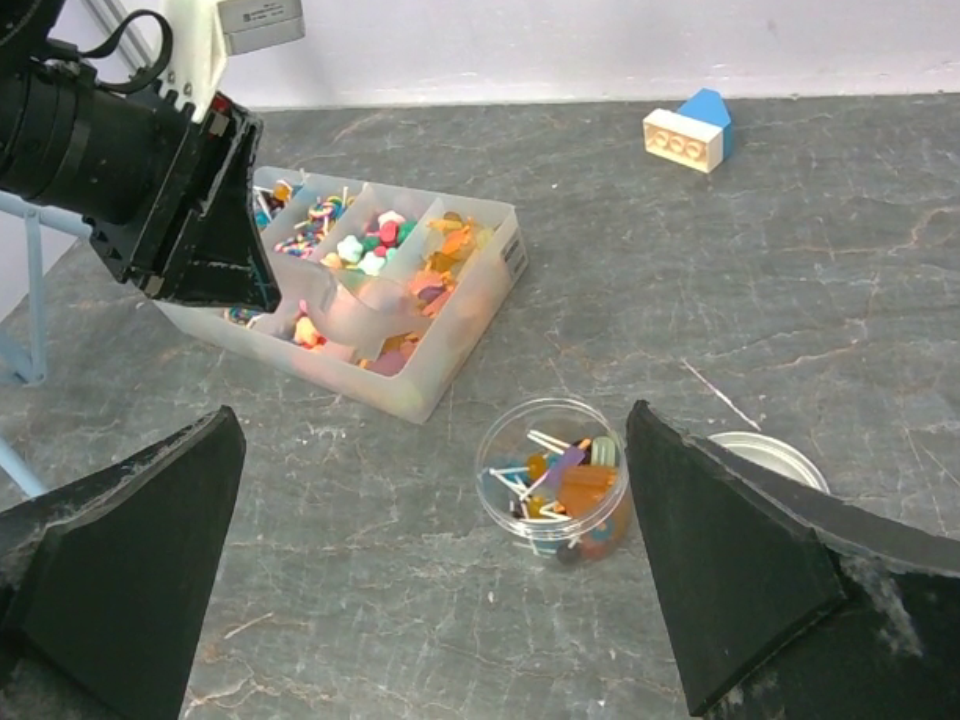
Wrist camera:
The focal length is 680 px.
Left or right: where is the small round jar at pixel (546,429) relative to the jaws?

Right

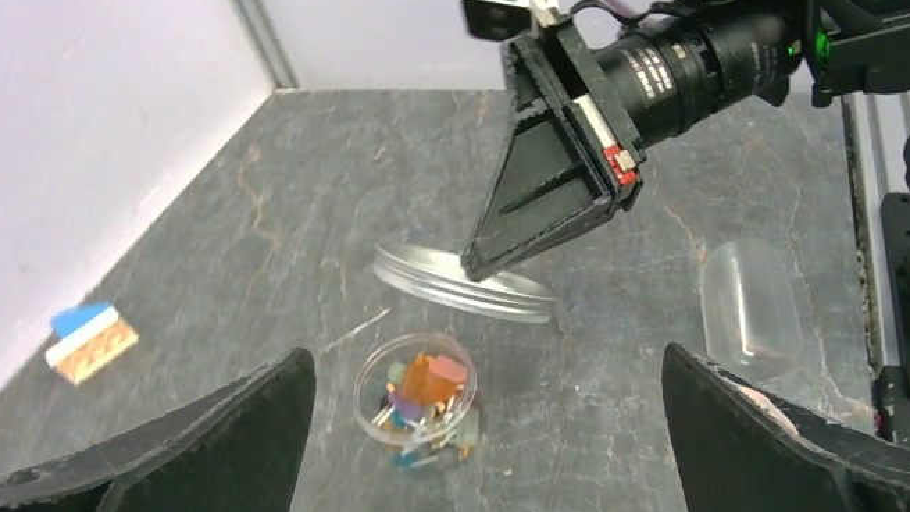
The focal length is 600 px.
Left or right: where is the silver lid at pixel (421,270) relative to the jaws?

Left

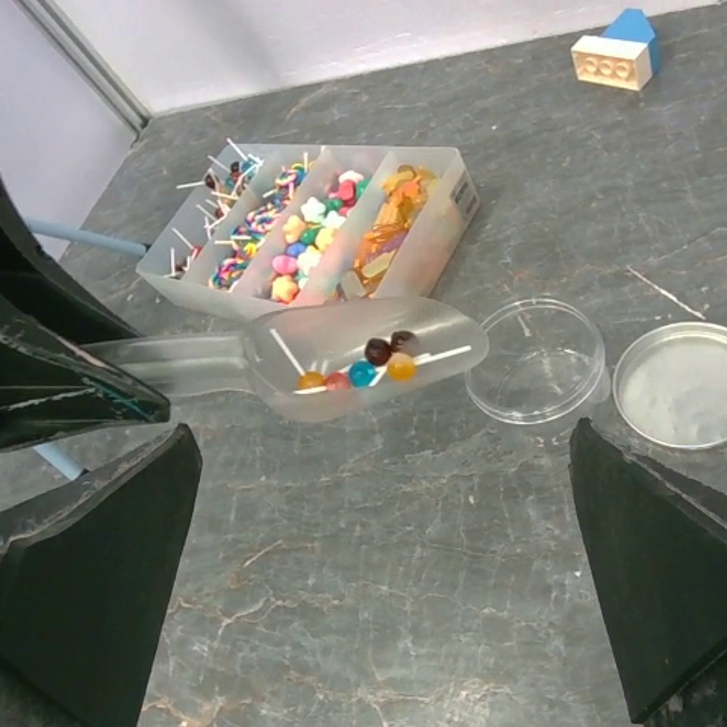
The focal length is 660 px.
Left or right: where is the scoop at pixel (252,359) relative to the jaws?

Left

